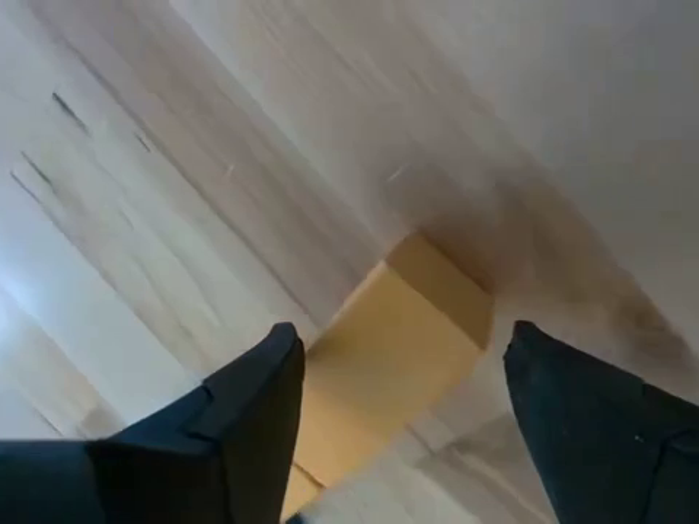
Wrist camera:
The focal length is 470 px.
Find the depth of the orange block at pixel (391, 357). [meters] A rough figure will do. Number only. 0.11
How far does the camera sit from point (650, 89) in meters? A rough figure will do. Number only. 0.10
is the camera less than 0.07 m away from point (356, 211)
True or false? False
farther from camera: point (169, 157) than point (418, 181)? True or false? True
